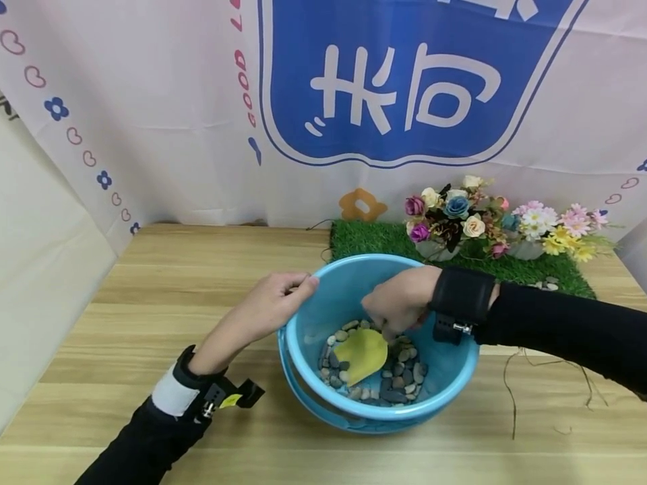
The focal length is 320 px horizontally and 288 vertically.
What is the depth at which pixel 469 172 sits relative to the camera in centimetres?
56.0

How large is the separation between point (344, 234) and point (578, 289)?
1.485 feet

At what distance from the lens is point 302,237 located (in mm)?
690

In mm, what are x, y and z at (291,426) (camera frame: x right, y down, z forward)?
(-42, 272, 435)

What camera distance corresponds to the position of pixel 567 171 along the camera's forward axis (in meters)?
0.546

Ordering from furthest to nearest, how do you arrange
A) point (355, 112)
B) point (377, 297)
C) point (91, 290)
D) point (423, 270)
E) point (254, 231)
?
1. point (254, 231)
2. point (91, 290)
3. point (355, 112)
4. point (377, 297)
5. point (423, 270)

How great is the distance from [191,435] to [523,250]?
2.041ft

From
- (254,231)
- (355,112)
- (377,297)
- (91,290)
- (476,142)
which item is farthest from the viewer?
(254,231)

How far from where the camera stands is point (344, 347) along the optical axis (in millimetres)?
494

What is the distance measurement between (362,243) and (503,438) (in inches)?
15.83

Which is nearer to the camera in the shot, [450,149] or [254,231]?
[450,149]

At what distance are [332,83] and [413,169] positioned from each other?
0.219 m

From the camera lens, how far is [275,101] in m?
0.457

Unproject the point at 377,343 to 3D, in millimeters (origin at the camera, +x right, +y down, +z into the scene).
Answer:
(77, 160, 457)

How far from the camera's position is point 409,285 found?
0.334m

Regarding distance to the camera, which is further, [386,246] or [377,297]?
[386,246]

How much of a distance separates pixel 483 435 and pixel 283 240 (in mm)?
495

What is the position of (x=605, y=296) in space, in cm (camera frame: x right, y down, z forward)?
(52.0, 11.2, 55.6)

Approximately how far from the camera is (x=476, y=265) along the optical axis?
618 mm

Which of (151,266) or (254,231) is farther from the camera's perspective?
(254,231)

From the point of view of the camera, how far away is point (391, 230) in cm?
67.1

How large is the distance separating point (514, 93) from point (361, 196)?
30.0cm

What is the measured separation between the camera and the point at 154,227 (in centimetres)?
72.8
